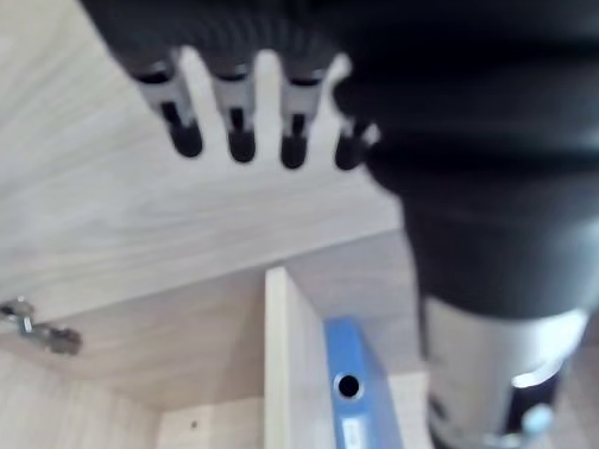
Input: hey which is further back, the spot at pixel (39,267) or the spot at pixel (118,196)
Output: I'd go with the spot at pixel (39,267).
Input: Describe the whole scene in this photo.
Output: The camera looks into a pale wood-grain cabinet with an upright panel and a metal hinge at the left. A binder-like object stands beside the panel. Blurry black and silver robot hand parts fill much of the top and right of the view.
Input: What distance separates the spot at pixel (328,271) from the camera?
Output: Approximately 30.7 cm.
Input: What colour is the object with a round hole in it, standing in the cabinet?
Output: It is blue.
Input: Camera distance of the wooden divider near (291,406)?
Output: It's about 24.0 cm away.
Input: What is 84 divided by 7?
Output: It is 12.
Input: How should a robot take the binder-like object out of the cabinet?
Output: Grip it firmly by its spine and slide it straight out, taking care not to knock the upright panel beside it.
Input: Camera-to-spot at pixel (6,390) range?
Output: That's 38.7 cm.
